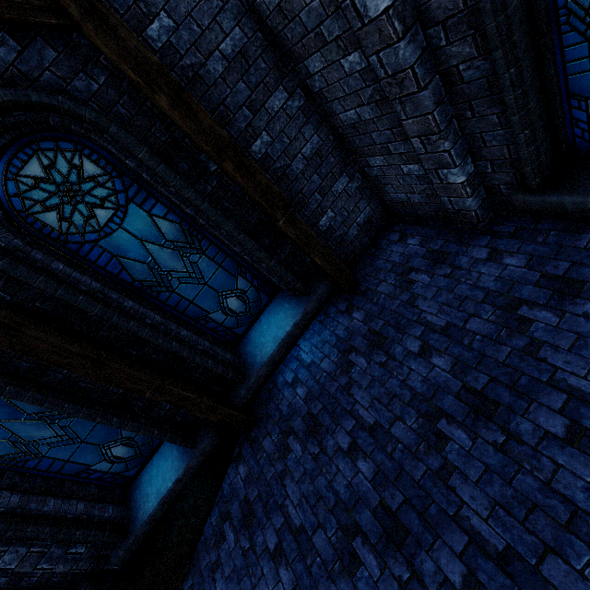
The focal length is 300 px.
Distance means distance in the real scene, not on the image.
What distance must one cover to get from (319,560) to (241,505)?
1457 millimetres

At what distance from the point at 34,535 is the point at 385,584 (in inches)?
173

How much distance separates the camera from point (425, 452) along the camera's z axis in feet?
10.1

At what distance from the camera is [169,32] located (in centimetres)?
314

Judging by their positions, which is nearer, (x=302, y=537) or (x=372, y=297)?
(x=302, y=537)

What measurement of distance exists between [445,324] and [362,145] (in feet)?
9.01

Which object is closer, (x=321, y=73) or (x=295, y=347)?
(x=321, y=73)

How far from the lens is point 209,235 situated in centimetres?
438

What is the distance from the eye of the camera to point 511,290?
337cm

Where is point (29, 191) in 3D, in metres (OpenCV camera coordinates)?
(-2.97, -1.16, 3.31)

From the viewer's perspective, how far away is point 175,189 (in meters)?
3.48

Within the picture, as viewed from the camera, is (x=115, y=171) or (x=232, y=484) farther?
(x=232, y=484)

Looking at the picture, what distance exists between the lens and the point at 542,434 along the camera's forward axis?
8.39ft

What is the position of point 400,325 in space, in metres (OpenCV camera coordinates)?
(1.46, 0.43, 4.07)

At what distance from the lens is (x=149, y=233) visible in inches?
157

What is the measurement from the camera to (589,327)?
2736 millimetres

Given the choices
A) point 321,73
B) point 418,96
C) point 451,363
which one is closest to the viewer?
point 418,96

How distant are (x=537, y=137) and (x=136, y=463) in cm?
694

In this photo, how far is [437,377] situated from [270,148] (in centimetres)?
359

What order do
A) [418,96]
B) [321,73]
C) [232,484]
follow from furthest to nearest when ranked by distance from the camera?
[232,484], [321,73], [418,96]

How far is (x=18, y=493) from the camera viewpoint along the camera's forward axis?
3.97 m

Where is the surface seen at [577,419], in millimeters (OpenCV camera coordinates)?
(2363, 1045, 2467)

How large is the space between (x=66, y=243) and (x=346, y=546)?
4684 millimetres
